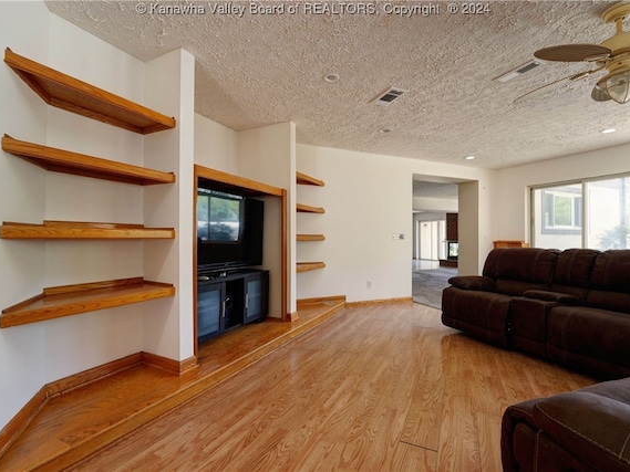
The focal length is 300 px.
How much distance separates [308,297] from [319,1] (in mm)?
3597

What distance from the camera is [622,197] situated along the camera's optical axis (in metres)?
4.71

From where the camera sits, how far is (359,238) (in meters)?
4.97

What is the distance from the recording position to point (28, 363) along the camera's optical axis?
1.67 metres

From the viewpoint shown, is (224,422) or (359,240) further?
(359,240)

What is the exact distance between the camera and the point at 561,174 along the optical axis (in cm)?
531

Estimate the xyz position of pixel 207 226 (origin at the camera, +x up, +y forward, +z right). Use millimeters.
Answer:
(92, 2770, -990)

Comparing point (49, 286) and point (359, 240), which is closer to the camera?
point (49, 286)

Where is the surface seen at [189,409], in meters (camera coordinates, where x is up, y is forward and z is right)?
(-1.11, 1.92, -0.80)

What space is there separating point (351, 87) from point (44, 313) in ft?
9.02

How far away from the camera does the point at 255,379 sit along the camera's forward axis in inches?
92.1

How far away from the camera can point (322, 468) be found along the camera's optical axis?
1433 mm

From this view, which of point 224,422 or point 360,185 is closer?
point 224,422

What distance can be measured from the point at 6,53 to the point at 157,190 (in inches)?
40.4

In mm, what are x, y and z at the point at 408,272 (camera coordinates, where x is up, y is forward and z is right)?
(-651, 5377, 1657)

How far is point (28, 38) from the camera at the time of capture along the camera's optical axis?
1.65 m

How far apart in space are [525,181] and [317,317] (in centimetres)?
498

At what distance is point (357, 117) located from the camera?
11.4 feet

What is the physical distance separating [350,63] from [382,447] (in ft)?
8.50

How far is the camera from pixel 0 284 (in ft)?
4.69

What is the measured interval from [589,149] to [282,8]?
5531mm

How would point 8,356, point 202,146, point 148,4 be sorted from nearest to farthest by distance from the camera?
point 8,356 → point 148,4 → point 202,146

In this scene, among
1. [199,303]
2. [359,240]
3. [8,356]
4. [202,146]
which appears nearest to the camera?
[8,356]
